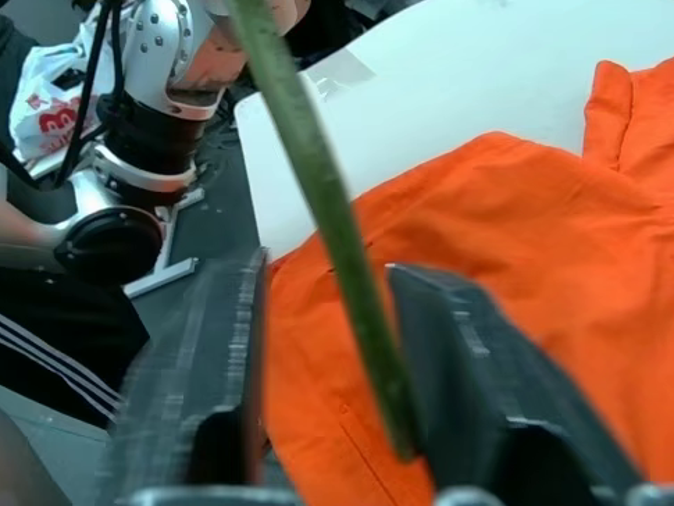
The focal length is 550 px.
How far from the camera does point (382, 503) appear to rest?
26.4cm

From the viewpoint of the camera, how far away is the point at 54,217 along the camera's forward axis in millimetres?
324

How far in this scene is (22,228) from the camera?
0.315 meters

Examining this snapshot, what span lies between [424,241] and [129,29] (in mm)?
211

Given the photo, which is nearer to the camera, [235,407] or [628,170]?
[235,407]

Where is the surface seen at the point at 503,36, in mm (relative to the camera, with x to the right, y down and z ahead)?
(151, -196, 504)

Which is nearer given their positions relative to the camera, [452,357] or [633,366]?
[452,357]

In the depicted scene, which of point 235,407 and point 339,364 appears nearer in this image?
point 235,407

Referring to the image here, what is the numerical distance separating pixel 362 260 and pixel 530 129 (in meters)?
0.357

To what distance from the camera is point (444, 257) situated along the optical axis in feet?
1.119

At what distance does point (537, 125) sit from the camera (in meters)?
0.395

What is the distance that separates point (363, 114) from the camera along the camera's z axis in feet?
1.703

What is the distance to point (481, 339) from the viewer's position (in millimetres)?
71

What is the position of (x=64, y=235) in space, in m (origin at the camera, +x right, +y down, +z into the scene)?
(-0.167, -0.011, 0.323)

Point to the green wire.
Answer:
(323, 195)

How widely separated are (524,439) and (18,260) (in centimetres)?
34.0

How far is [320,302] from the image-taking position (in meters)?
0.368
